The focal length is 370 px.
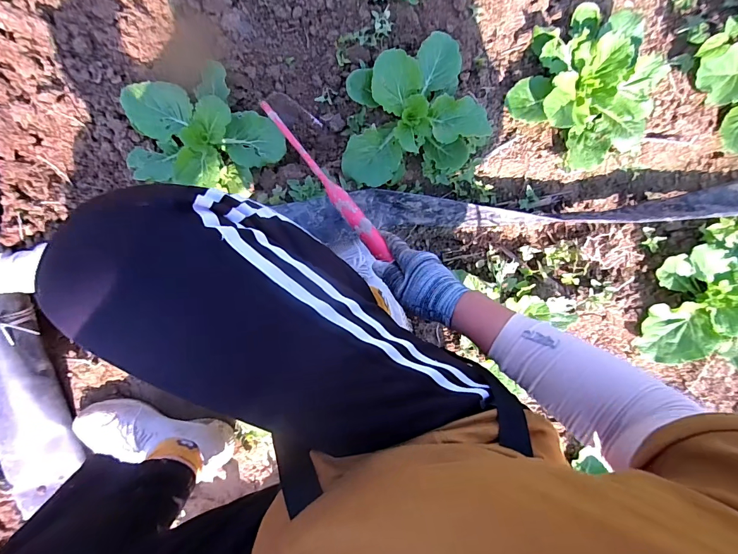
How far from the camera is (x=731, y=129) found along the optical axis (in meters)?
0.69

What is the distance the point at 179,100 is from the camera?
54.8 cm

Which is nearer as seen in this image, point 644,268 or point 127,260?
point 127,260

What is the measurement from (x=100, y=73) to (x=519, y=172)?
0.69 metres

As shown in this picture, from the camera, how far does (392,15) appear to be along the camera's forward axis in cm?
61.0

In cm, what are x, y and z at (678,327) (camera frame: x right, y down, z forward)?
(60.6, 10.0, 72.2)

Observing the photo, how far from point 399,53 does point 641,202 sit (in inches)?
23.00

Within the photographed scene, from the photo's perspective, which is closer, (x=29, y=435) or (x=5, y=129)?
(x=5, y=129)

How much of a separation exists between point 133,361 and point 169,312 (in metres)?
0.04

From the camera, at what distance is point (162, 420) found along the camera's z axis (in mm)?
594

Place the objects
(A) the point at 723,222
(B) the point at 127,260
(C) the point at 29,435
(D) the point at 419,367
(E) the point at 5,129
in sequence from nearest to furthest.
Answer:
(B) the point at 127,260 < (D) the point at 419,367 < (E) the point at 5,129 < (C) the point at 29,435 < (A) the point at 723,222

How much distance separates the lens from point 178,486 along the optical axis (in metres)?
0.51

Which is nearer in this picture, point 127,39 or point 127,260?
point 127,260

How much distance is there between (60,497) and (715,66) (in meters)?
1.19

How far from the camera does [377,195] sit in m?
0.59

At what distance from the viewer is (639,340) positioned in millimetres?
730

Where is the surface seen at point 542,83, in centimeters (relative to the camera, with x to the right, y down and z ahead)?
(29.4, -32.8, 62.4)

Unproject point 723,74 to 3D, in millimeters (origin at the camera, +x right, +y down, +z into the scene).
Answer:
(637, -363, 661)

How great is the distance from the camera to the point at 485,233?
0.69 m

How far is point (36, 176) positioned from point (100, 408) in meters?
0.38

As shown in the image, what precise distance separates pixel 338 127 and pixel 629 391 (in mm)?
525

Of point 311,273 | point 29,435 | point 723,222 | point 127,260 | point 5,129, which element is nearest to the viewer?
point 127,260

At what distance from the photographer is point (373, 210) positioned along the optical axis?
60.8cm
